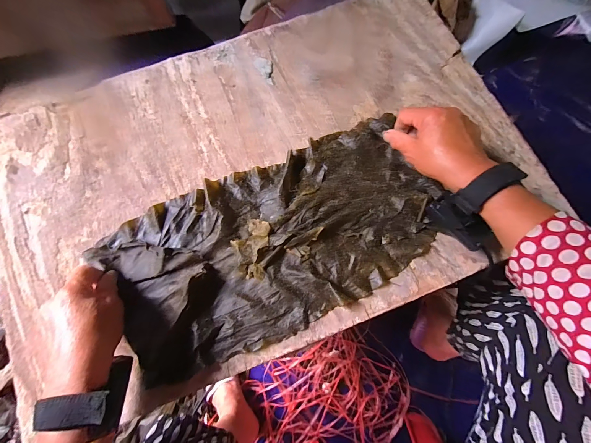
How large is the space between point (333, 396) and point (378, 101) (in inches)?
24.94

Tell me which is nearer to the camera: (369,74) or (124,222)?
(124,222)

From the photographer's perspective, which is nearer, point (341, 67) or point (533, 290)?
point (533, 290)

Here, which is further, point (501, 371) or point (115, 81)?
point (115, 81)

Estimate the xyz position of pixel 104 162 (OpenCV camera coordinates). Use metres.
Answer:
(-0.267, -0.083, 0.386)

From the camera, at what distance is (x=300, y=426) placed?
25.43 inches

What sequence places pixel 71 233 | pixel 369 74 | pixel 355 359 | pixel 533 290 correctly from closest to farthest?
pixel 533 290, pixel 71 233, pixel 369 74, pixel 355 359

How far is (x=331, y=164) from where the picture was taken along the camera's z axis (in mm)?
367

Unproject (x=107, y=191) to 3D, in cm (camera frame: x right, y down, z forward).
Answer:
(-25.6, -4.1, 37.7)

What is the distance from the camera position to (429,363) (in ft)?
2.269

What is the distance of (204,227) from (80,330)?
15.9cm

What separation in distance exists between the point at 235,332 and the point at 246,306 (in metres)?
0.032

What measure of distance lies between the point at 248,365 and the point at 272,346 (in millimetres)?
34

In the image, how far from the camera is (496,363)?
336 millimetres

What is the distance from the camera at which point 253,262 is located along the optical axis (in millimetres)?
335

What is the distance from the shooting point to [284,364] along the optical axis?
671 millimetres

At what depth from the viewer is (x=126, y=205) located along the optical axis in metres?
0.371

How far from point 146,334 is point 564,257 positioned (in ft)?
1.350

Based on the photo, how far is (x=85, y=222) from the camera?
1.208 ft

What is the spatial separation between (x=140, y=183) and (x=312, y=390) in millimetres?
582

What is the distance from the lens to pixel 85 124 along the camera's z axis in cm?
40.2

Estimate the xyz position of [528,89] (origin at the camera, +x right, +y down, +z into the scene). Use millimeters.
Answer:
(692, -393, 821)

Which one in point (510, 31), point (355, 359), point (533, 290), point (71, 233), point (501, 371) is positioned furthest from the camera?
point (510, 31)
